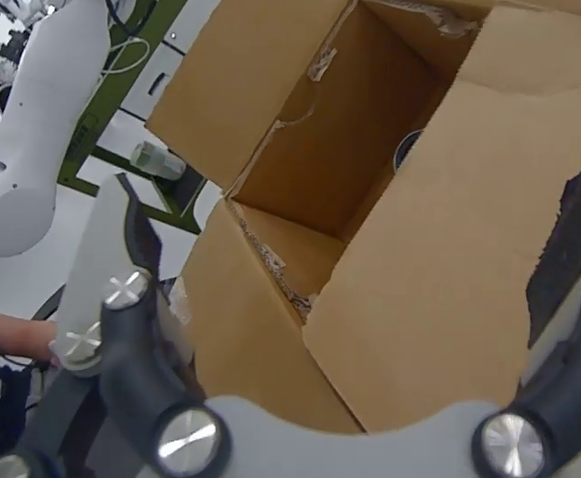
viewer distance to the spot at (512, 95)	8 in
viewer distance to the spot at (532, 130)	7 in
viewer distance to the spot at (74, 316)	4 in
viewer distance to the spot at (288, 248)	15 in
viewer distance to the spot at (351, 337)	10 in
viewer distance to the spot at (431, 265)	9 in
